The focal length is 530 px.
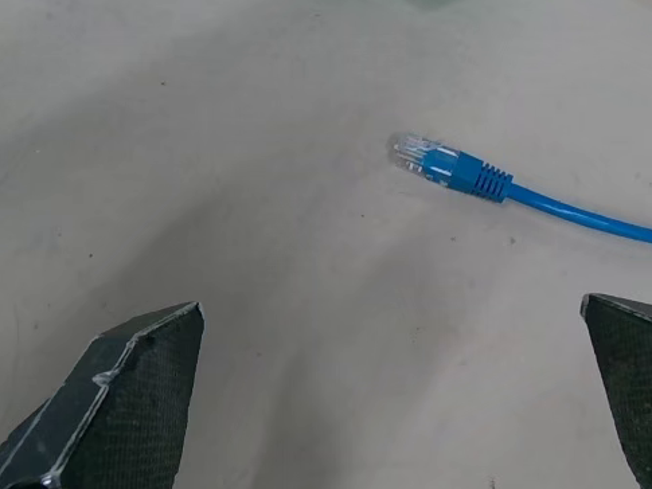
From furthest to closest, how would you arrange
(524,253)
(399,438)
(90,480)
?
(524,253)
(399,438)
(90,480)

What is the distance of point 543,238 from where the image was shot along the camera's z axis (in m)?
0.174

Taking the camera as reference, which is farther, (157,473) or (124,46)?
(124,46)

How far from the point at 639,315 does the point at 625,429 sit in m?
0.020

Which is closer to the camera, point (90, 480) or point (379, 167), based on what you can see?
point (90, 480)

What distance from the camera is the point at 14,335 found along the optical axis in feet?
0.456

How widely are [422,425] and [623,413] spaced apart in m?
0.063

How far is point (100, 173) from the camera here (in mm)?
167

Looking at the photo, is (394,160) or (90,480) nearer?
(90,480)

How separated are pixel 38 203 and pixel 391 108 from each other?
12.1cm

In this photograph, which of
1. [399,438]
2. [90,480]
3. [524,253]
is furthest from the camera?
[524,253]

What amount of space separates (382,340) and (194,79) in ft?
0.372

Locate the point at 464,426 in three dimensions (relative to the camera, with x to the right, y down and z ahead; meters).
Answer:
(0.038, 0.050, 0.141)

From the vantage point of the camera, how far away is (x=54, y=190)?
16.2 cm

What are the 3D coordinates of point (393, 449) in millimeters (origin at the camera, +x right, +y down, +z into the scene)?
(18, 54, 137)

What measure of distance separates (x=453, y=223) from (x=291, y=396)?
0.077 m

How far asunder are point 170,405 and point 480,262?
0.369ft

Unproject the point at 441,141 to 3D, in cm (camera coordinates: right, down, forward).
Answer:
(4.1, -3.7, 19.0)

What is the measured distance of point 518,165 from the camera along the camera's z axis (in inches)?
7.40

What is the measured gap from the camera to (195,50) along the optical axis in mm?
197

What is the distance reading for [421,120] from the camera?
0.636ft

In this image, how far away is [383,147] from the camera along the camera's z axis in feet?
0.608

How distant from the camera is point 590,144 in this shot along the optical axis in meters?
0.197
